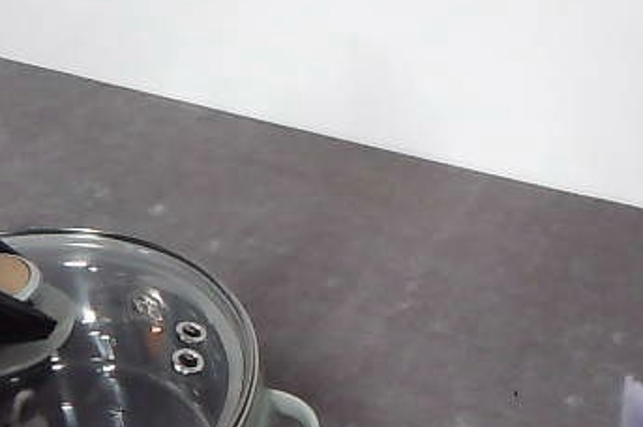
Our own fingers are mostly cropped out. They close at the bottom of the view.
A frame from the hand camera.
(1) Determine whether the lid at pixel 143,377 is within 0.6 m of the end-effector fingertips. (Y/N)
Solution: Y.
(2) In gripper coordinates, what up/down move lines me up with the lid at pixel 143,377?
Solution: Down by 0.179 m.
